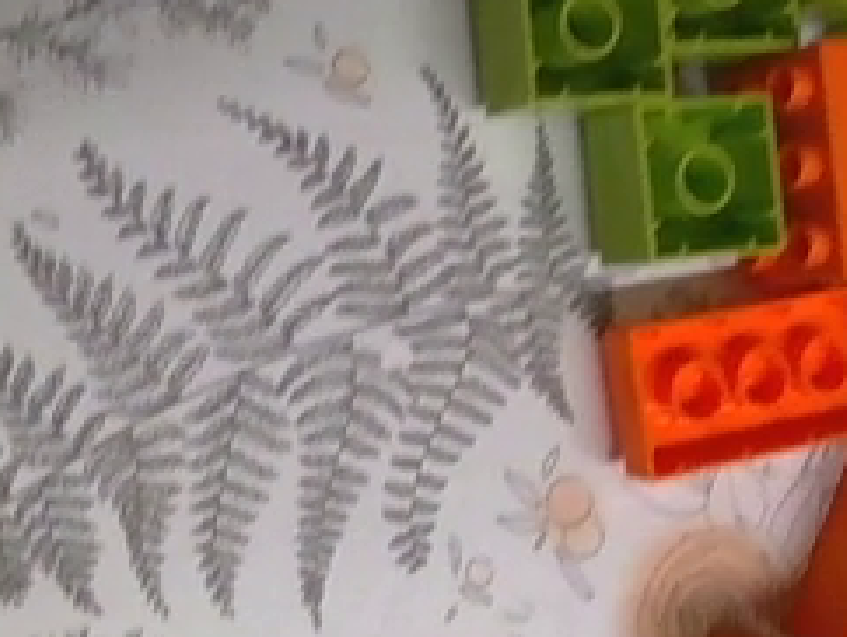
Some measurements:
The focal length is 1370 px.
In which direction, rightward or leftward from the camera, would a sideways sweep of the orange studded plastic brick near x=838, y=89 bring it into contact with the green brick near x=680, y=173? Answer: Leftward.
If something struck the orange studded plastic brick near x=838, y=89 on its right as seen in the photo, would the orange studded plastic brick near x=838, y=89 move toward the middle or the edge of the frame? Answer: The middle.
